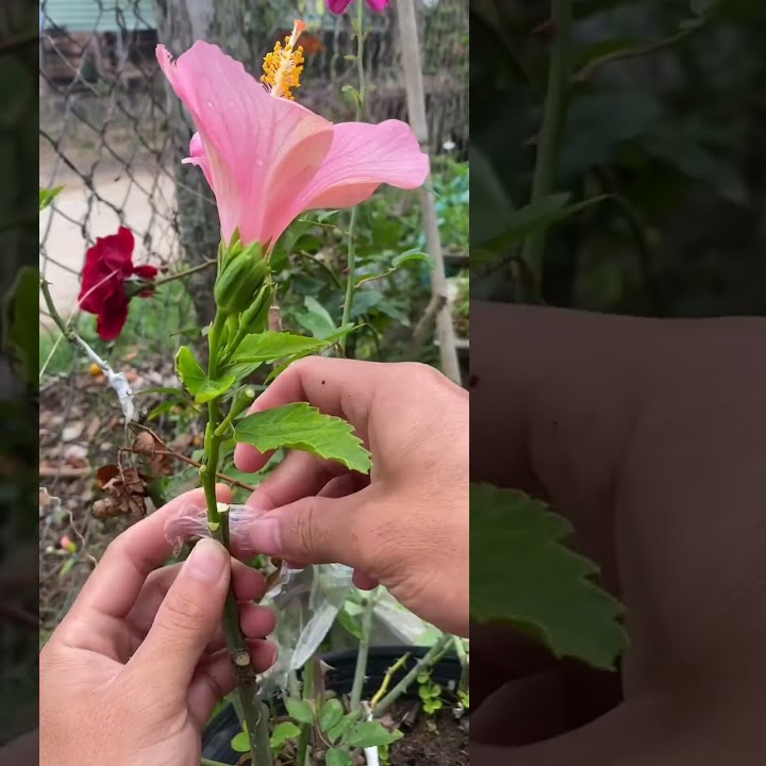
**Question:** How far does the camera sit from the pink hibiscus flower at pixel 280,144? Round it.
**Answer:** about 35 cm

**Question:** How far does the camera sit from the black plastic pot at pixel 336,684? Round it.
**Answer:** about 66 cm

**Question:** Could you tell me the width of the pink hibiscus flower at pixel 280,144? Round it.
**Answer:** about 11 cm

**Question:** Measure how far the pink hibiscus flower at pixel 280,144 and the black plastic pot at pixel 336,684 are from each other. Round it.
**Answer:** about 45 cm

